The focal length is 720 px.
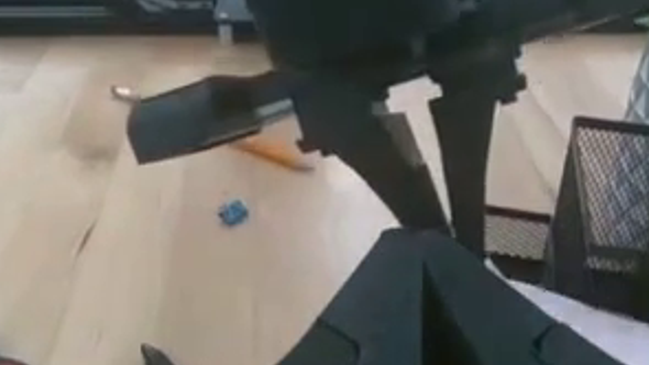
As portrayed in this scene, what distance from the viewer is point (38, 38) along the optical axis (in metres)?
0.642

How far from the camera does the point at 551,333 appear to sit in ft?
0.235

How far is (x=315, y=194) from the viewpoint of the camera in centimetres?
45.5

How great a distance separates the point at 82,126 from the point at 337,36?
0.355m

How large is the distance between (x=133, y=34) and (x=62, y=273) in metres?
0.315

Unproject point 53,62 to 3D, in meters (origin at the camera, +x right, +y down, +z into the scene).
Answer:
(-0.225, -0.100, 0.602)

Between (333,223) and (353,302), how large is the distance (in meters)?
0.353

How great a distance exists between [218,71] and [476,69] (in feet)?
1.301

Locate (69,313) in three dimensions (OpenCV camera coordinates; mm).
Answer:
(-129, 66, 369)

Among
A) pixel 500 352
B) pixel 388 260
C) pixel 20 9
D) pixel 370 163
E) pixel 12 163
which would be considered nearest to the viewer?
pixel 500 352

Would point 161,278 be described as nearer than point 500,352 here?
No

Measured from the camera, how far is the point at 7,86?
22.35 inches

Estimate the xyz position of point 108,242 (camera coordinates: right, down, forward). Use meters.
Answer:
(-0.123, 0.034, 0.415)

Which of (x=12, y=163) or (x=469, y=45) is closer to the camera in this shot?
(x=469, y=45)

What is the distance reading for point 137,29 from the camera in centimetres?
64.6

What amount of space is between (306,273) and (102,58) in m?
0.320

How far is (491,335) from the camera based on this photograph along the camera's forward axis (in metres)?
0.072

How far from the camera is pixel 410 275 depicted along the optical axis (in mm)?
86

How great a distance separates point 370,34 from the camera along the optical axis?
0.209 metres

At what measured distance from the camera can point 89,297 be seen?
38.0cm

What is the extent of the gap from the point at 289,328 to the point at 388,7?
0.206m

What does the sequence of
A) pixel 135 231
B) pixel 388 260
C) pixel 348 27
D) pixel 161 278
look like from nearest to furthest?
pixel 388 260, pixel 348 27, pixel 161 278, pixel 135 231
